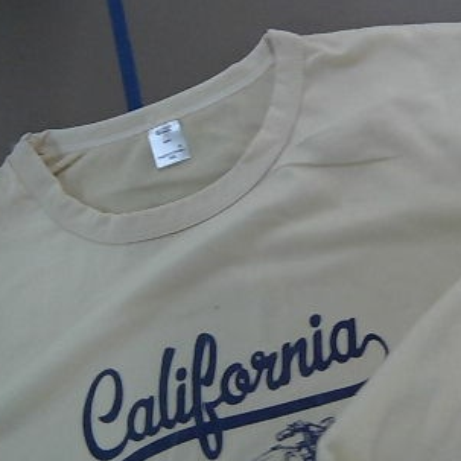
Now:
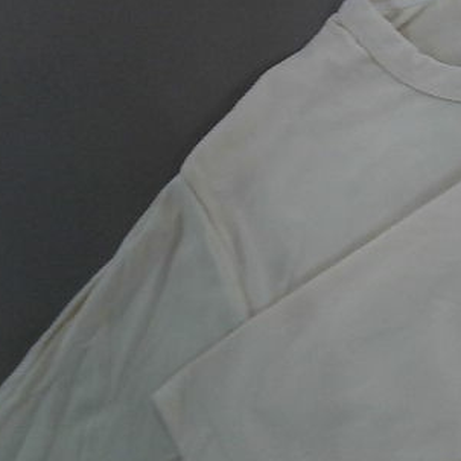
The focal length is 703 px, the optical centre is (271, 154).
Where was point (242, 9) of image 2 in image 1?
out of view
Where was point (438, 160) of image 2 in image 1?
[65, 288]
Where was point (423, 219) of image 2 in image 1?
[45, 337]
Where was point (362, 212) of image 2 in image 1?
[3, 324]
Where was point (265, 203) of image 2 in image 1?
out of view
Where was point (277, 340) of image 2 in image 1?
out of view
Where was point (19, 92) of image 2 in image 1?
out of view
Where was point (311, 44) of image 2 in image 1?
out of view
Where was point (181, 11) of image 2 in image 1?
out of view
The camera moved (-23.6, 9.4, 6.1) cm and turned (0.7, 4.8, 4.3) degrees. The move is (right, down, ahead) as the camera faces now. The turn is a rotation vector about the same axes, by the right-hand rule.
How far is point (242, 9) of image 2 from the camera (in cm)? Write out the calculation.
Same point in image 1: out of view, so can't triangulate
Depth ≈ 38.7 cm
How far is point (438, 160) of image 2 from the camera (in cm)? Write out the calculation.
Same point in image 1: (65, 288)
Lens distortion: small
With the camera's turn undone = (65, 288) rotated by (-0.7, -4.8, -4.3) degrees = (10, 319)
Shift in x = 10 - 438 = -428 px
Pixels from centre = 10 - 271 = -261 px
Depth = (focal length * move right - pixels from centre * move ahead) / shift = (703 * (-23.6) - (-261) * 6.1) / (-428) = (-16590.8 - (-1592.1)) / (-428) = -14998.7 / (-428) = 35.0 cm
